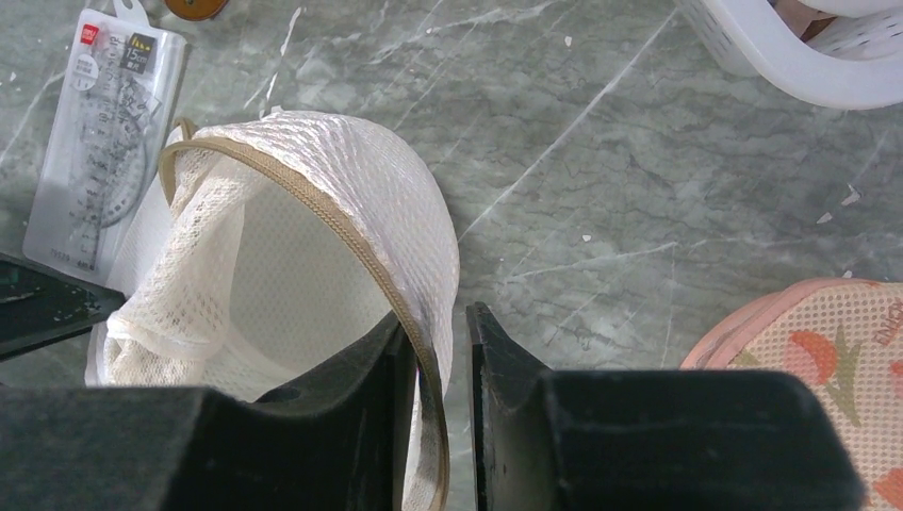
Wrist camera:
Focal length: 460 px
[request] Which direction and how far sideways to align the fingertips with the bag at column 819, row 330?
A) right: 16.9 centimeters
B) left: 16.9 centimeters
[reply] A
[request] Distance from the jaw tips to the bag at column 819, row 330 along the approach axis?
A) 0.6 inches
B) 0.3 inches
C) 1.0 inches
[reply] C
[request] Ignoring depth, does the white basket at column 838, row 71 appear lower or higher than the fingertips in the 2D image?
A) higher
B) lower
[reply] A
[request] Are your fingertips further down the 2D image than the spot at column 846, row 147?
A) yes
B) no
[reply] A
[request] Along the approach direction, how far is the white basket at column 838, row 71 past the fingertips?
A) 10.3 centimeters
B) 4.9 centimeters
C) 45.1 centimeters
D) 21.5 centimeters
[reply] B
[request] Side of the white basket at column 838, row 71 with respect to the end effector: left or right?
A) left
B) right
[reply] B
